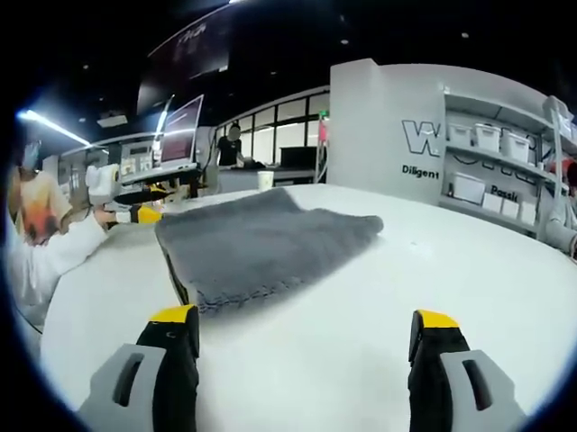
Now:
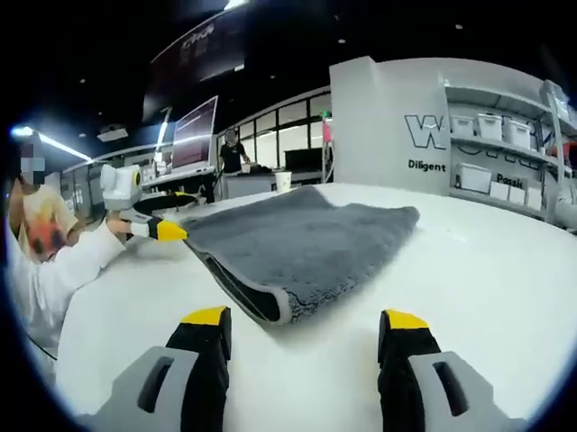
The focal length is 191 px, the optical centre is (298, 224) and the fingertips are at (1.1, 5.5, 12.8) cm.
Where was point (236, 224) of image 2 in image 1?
[205, 223]
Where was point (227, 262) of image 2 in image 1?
[177, 261]
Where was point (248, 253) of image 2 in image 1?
[204, 253]
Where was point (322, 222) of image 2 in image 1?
[283, 226]
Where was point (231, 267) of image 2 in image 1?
[178, 265]
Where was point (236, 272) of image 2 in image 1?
[179, 270]
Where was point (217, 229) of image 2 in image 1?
[186, 227]
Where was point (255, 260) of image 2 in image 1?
[209, 260]
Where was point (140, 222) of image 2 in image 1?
[124, 211]
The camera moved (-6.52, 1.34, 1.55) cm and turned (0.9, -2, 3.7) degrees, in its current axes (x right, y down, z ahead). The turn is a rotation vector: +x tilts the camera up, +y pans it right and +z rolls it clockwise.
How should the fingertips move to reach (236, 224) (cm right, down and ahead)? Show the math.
Same point in image 1: (205, 223)
Lens distortion: too large to triangulate
Depth ≈ 35.3 cm
Right of the camera ≈ -11.8 cm
Down from the camera ≈ 0.0 cm
From the fingertips = (right, down, depth) − fingertips = (-11.8, 0.0, 35.3) − (1.1, 5.5, 12.8) = (-12.9, -5.5, 22.5) cm
Is that point where the fingertips would close? no
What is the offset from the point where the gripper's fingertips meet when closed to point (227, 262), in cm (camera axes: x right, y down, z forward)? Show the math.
Same point in image 1: (177, 261)
Lens distortion: too large to triangulate
Depth ≈ 19.2 cm
Right of the camera ≈ -7.6 cm
Down from the camera ≈ 4.0 cm
From the fingertips = (right, down, depth) − fingertips = (-7.6, 4.0, 19.2) − (1.1, 5.5, 12.8) = (-8.7, -1.5, 6.4) cm
Is that point where the fingertips would close? no
